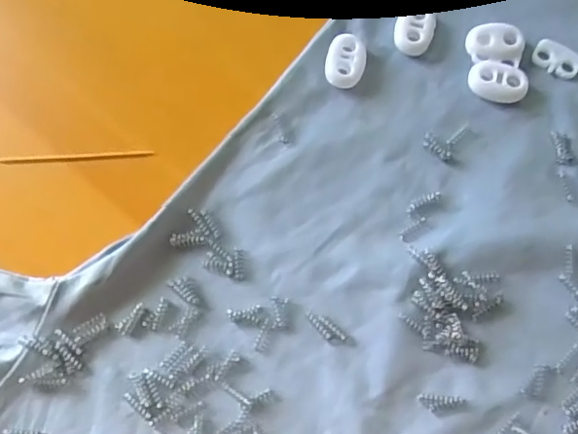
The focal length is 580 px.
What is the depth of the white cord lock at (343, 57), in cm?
22.7
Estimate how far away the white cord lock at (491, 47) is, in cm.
22.8
